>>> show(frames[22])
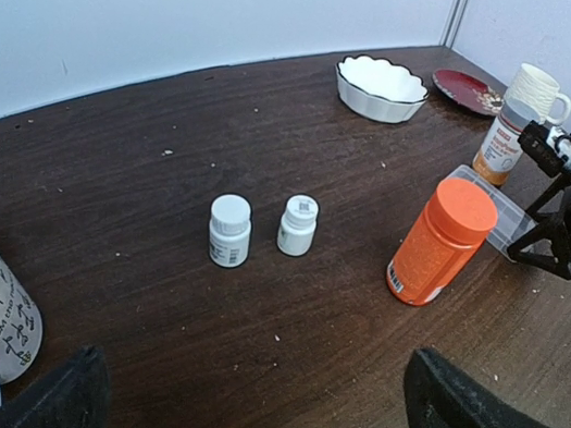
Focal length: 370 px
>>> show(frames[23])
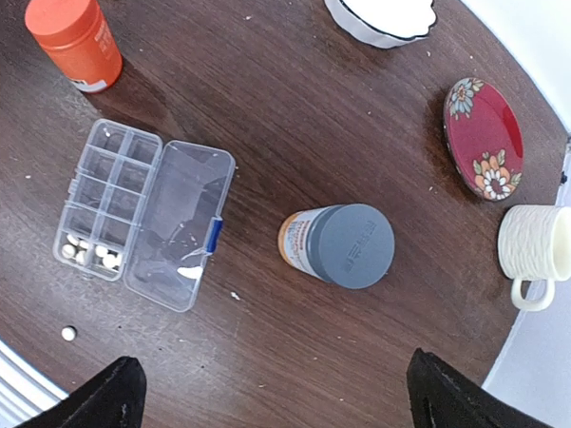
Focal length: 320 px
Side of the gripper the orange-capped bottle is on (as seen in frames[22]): right
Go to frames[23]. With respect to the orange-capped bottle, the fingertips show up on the right side of the frame.
